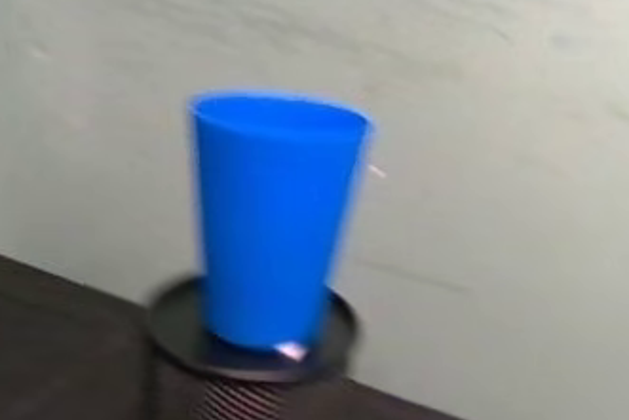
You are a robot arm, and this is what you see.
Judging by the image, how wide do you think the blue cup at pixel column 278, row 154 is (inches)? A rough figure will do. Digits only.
2
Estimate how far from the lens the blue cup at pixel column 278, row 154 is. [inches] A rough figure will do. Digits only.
9
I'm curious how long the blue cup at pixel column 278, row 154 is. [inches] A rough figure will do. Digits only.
4
